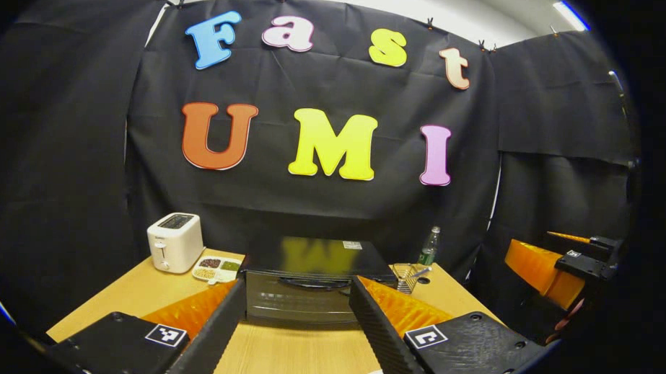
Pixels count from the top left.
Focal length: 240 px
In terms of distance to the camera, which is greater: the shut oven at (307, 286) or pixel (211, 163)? Pixel (211, 163)
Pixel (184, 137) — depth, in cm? Approximately 71.2 cm
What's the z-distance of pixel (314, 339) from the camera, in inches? Approximately 14.9 in
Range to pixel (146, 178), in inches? Approximately 26.4 in
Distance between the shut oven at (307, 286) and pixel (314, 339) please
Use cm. Approximately 15.7 cm
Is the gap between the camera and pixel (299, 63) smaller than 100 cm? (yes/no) Yes
